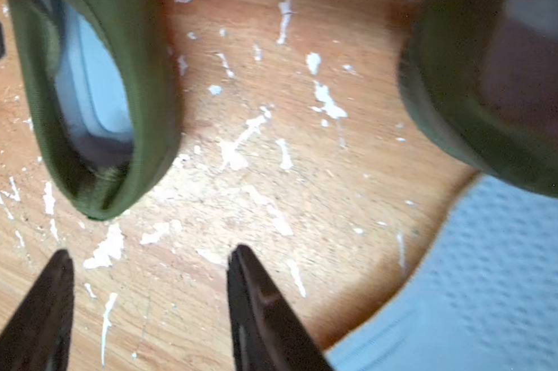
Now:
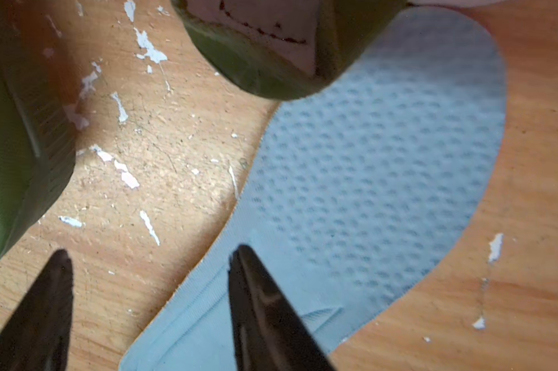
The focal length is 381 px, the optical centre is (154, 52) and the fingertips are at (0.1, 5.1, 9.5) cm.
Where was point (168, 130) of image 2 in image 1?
[334, 185]
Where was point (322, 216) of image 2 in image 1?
[502, 300]
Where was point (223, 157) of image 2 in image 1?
[392, 221]
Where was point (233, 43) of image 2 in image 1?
[528, 141]
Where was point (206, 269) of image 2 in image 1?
[366, 332]
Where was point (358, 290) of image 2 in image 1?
out of view
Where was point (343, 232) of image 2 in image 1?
[525, 320]
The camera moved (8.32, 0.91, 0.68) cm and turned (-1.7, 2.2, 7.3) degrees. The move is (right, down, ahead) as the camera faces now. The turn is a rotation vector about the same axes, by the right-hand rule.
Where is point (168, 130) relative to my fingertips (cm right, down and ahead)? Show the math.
Match in image 1: (334, 185)
Lens distortion: small
Without the rotation = (334, 185) rotated by (1.7, -2.2, -7.3) degrees = (329, 148)
Shift in x = 329 - 168 = 161 px
Pixels from centre = 329 - 154 = 175 px
Depth = (focal length * move right - pixels from centre * move ahead) / shift = (381 * 8.32 - 175 * 0.68) / 161 = (3169.92 - 119) / 161 = 3050.92 / 161 = 18.9 cm
Right of the camera: about 0.7 cm
Down from the camera: about 3.6 cm
Offset = (right, down, depth) - fingertips = (0.7, 3.6, 18.9) - (0.1, 5.1, 9.5) = (0.6, -1.5, 9.4) cm
Between the fingers? no
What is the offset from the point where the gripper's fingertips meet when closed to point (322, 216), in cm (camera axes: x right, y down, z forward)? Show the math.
Match in image 1: (502, 300)
Lens distortion: small
Without the rotation = (502, 300) rotated by (1.7, -2.2, -7.3) degrees = (497, 234)
Shift in x = 497 - 322 = 175 px
Pixels from centre = 497 - 154 = 343 px
Depth = (focal length * move right - pixels from centre * move ahead) / shift = (381 * 8.32 - 343 * 0.68) / 175 = (3169.92 - 233.24) / 175 = 2936.68 / 175 = 16.8 cm
Right of the camera: about 7.4 cm
Down from the camera: about 6.8 cm
Offset = (right, down, depth) - fingertips = (7.4, 6.8, 16.8) - (0.1, 5.1, 9.5) = (7.3, 1.7, 7.3) cm
Between the fingers? no
